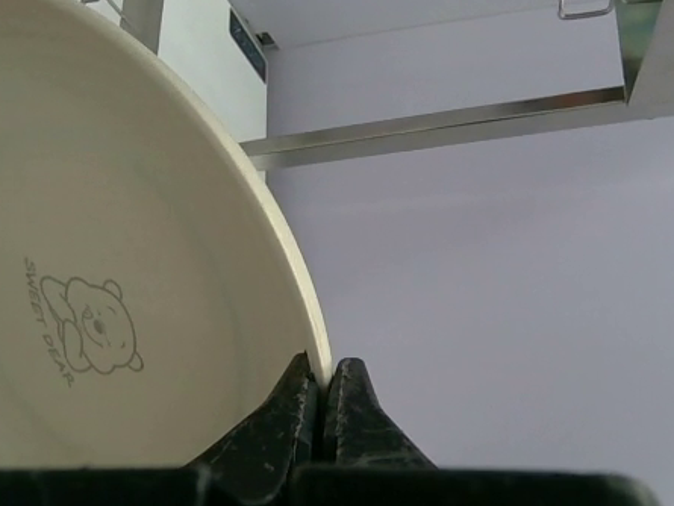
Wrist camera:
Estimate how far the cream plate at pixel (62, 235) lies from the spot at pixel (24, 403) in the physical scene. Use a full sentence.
In the real scene, the spot at pixel (24, 403) and the cream plate at pixel (62, 235) are separated by 6 centimeters, point to point.
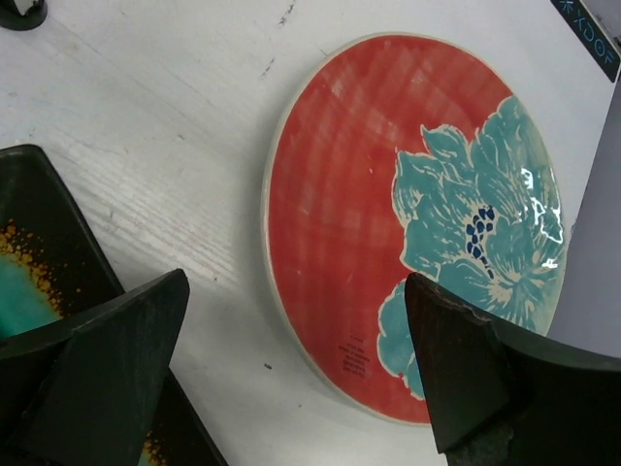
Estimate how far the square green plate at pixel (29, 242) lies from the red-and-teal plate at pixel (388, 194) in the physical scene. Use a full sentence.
In the real scene, the red-and-teal plate at pixel (388, 194) and the square green plate at pixel (29, 242) are separated by 17 centimeters, point to point.
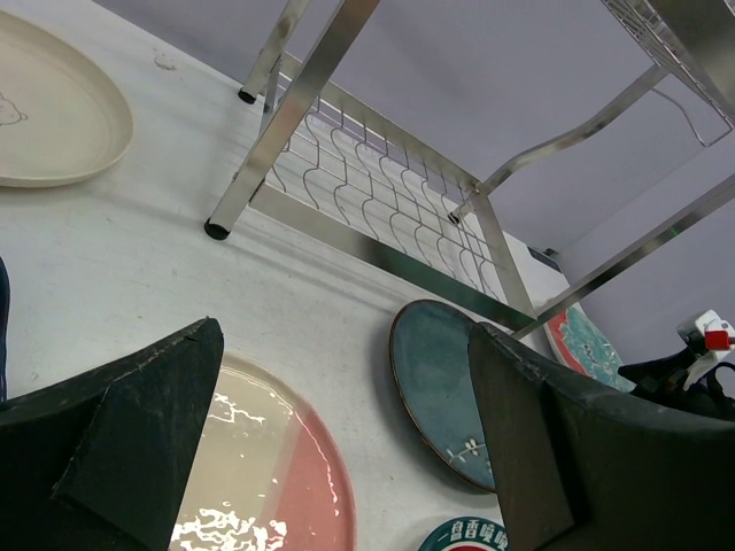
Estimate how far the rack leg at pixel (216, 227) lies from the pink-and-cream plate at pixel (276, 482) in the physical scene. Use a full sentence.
In the real scene, the pink-and-cream plate at pixel (276, 482) and the rack leg at pixel (216, 227) are separated by 23 centimeters, point to point.
